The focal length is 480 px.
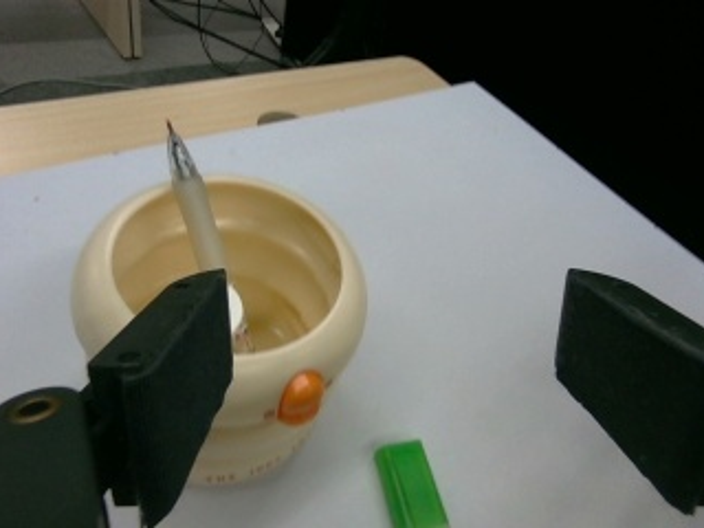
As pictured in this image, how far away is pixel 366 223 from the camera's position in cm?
34.7

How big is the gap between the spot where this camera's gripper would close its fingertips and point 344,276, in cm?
6.2

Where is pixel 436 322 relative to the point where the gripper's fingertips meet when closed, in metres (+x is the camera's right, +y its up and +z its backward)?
(0.043, -0.030, -0.191)

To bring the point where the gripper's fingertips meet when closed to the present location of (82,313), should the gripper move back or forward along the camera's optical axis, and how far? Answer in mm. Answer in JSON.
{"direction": "forward", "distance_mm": 36}

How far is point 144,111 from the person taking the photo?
39.6 centimetres

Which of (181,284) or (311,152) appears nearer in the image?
(181,284)

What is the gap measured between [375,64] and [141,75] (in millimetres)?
1267

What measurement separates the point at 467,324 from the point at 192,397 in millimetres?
256

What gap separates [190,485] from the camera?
207 mm

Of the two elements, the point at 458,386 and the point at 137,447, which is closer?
the point at 137,447

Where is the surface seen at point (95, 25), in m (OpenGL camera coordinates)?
(-0.888, 0.828, -1.652)

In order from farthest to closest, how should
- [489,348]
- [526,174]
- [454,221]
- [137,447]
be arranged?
[526,174] → [454,221] → [489,348] → [137,447]

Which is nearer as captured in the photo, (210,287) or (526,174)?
(210,287)

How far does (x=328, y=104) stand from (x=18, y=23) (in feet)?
5.333

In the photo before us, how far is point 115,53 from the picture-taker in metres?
1.574

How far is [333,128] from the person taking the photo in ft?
1.365

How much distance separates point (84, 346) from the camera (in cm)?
15.2

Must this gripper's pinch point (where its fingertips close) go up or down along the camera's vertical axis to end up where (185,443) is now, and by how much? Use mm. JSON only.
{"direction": "down", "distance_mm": 21}

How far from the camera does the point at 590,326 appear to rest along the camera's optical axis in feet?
0.283

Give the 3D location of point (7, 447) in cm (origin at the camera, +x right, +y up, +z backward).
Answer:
(-3.9, -2.1, -5.4)

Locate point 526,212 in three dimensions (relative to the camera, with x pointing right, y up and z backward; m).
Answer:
(0.151, 0.045, -0.410)

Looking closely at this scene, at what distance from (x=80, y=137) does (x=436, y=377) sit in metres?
0.308

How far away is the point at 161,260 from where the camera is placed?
7.56 inches

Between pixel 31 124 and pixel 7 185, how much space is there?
9.4 centimetres

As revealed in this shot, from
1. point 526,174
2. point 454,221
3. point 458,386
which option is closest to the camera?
point 458,386

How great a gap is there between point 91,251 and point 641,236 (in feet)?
1.445

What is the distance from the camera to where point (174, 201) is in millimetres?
184
